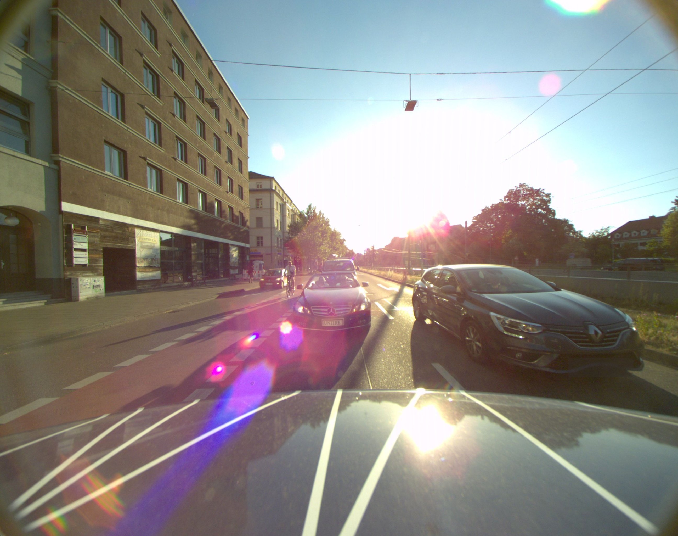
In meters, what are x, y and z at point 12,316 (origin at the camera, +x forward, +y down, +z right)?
(8.17, 1.56, -11.26)

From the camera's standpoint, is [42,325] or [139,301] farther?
[139,301]

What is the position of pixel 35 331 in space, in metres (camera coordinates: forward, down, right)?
(6.47, 1.64, -8.29)

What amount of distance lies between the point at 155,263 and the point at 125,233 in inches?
102

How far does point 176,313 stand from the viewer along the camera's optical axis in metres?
9.39

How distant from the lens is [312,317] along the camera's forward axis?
489cm

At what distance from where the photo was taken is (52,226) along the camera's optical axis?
32.9 feet

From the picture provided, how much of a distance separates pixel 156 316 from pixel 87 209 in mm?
7395

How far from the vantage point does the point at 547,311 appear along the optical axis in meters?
3.31

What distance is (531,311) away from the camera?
3.23 meters

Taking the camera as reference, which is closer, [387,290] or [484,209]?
[387,290]

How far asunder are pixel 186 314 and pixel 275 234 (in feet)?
115

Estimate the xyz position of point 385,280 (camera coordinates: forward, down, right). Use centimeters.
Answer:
(2278, 90, 437)

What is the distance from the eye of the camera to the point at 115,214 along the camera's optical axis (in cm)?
1266

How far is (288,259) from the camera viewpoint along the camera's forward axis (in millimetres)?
52364

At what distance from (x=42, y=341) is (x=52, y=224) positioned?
7591mm

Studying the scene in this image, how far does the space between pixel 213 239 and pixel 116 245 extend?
963cm

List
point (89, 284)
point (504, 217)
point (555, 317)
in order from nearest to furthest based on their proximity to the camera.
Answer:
point (555, 317) → point (89, 284) → point (504, 217)

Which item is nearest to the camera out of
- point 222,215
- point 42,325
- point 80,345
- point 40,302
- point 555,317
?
point 555,317

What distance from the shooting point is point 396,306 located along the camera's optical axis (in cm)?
918

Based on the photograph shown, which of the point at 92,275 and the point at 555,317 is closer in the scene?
the point at 555,317

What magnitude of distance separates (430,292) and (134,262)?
16284 mm

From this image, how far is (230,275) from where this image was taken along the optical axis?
25220 mm
